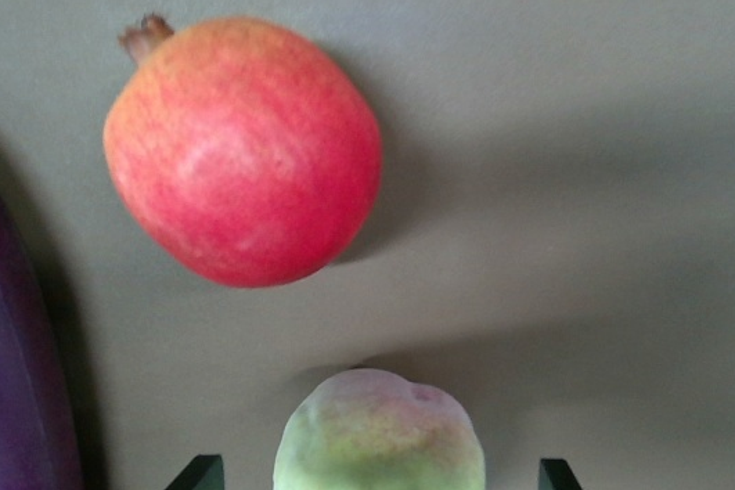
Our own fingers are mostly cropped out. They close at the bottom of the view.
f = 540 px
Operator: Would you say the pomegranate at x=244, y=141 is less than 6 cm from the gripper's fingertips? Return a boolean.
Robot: false
